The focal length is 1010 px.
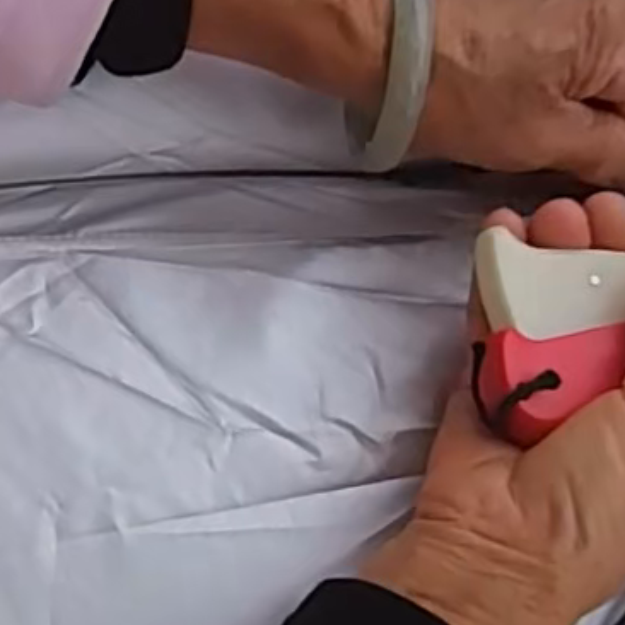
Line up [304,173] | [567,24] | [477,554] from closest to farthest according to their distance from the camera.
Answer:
[477,554] < [567,24] < [304,173]

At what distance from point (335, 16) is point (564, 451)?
0.462 feet

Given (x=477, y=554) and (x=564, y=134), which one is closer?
(x=477, y=554)

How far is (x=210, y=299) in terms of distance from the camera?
35.1 centimetres

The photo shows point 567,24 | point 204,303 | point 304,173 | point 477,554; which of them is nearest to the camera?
point 477,554

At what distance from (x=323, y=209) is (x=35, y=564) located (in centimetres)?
16.2

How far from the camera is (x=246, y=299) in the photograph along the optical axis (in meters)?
0.353

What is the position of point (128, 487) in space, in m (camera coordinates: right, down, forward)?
(-0.059, 0.056, 0.321)

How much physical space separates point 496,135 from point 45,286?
0.507 ft

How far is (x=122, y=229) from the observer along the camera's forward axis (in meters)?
0.351

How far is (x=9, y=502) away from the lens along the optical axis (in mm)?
310

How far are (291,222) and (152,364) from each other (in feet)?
0.242

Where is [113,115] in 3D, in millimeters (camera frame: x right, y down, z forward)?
(-71, -69, 362)

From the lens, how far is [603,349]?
315 mm

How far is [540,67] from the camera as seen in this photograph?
0.314 meters

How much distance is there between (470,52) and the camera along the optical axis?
309mm

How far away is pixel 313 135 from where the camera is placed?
394 millimetres

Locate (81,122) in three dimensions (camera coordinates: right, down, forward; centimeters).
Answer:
(-8.1, -6.6, 35.8)

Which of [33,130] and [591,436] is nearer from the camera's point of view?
[591,436]

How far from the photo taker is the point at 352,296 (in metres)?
0.360

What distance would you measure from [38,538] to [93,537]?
1.7cm

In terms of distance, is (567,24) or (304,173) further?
(304,173)

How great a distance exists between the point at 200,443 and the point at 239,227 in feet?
0.263
